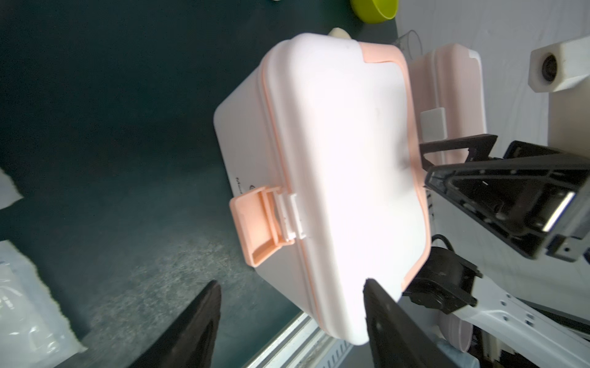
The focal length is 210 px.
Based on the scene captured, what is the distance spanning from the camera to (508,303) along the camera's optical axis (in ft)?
0.99

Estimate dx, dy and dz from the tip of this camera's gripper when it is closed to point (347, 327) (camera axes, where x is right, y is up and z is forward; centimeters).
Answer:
(4.0, -5.0, 5.4)

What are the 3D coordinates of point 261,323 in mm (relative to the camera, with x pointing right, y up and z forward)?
(-39, -178, 272)

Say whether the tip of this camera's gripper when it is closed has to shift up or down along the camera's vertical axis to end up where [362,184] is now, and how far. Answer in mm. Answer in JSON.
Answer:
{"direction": "up", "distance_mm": 47}

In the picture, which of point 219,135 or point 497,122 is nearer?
point 219,135

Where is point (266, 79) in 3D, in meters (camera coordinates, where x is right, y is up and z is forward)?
(-0.016, 0.059, 0.131)

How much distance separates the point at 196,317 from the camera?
72 millimetres

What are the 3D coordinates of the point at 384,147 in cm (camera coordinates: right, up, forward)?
(8.0, 2.6, 17.7)

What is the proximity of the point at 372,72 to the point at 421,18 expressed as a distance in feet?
1.67

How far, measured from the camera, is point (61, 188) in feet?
0.54

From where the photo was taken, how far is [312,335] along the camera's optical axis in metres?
0.32

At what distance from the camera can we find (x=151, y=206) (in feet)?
0.66

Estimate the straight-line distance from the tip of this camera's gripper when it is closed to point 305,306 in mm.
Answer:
98

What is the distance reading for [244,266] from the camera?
0.26m

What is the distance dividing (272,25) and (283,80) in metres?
0.22

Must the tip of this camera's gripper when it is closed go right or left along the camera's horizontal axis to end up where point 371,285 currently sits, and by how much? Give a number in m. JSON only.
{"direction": "right", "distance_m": 0.034}

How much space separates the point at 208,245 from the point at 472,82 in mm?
449

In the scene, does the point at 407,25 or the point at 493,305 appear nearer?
the point at 493,305

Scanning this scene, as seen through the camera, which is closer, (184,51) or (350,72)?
(350,72)

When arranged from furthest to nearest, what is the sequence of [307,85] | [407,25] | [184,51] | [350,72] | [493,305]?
[407,25], [493,305], [184,51], [350,72], [307,85]

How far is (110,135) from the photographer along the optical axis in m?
0.18

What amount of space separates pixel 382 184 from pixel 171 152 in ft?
0.67

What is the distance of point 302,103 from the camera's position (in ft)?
0.42

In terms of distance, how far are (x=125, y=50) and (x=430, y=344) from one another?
282 mm

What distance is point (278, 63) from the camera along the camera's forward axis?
12.7cm

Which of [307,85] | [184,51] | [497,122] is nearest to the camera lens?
[307,85]

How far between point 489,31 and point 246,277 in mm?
641
